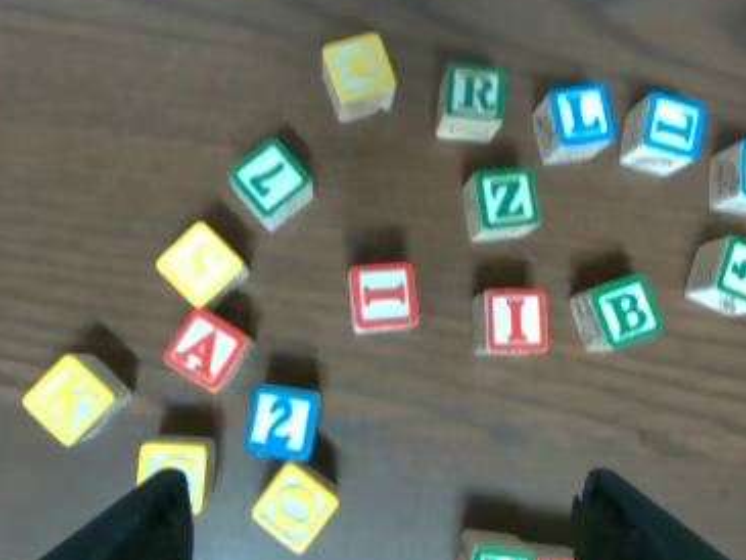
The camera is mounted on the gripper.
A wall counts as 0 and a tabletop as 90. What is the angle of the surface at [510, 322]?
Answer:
approximately 89°
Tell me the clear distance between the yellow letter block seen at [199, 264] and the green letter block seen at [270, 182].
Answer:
approximately 0.8 inches
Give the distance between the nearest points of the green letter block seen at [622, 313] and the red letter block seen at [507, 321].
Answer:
approximately 0.8 inches
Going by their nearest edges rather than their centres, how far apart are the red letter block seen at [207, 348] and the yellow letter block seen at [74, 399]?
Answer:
approximately 1.0 inches
